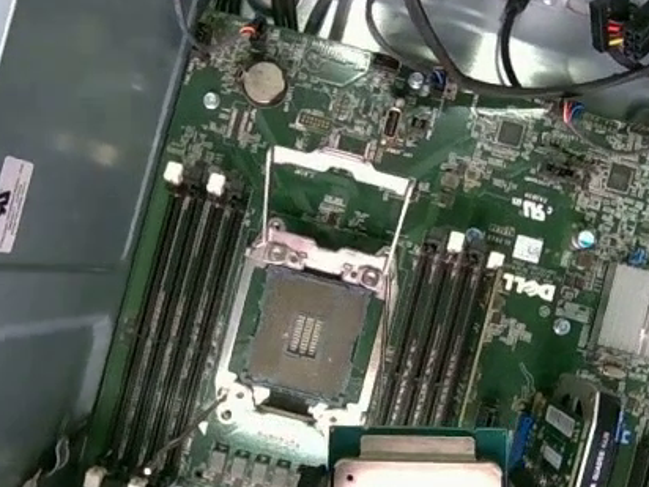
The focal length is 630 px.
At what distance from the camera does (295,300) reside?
0.991ft

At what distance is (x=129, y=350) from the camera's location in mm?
307

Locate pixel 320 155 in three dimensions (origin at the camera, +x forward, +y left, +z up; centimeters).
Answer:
(25.2, 0.1, 3.5)

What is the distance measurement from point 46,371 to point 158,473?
78 millimetres

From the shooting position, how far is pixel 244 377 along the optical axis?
11.81 inches

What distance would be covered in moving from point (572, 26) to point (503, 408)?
0.200 metres

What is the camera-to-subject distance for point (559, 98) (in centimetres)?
29.8

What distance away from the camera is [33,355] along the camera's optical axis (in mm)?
245

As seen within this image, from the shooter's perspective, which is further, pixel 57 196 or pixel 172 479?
pixel 172 479

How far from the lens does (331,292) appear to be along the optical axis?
0.986 ft

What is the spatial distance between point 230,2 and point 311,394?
203 mm

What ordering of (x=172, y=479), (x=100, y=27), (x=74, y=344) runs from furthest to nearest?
(x=172, y=479) > (x=74, y=344) > (x=100, y=27)

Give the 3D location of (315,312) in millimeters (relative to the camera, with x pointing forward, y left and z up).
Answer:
(301, 4, -33)

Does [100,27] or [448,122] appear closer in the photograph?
[100,27]

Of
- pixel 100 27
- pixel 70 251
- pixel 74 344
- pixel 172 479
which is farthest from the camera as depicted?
pixel 172 479

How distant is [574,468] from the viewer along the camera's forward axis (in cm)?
22.5

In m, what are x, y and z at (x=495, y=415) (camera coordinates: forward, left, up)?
(0.296, -0.084, -0.084)

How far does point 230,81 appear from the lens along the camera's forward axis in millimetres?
315

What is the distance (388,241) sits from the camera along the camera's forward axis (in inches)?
12.00

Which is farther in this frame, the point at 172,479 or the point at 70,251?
the point at 172,479

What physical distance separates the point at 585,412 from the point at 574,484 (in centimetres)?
2.9

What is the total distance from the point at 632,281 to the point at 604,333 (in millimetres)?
29

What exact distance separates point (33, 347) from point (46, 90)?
98 mm
